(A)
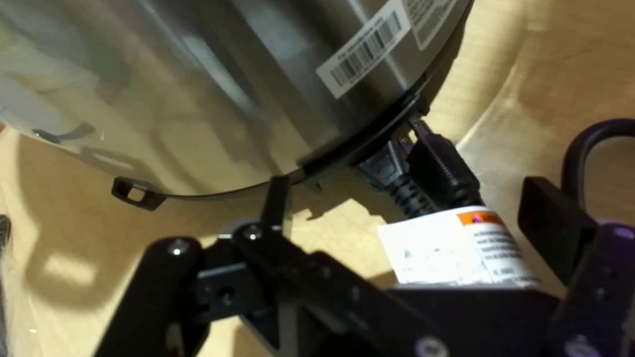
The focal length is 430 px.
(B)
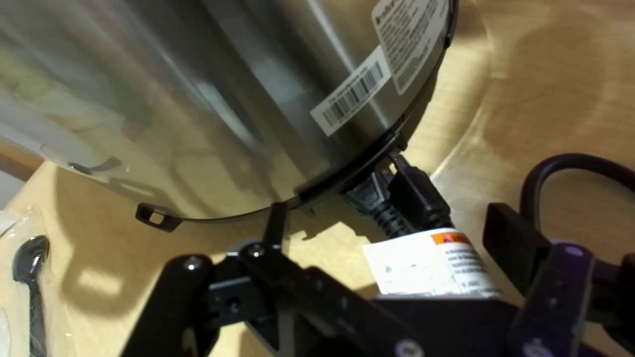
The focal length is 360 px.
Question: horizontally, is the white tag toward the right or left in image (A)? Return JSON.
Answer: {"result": "right"}

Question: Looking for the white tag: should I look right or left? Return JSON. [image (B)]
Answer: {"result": "right"}

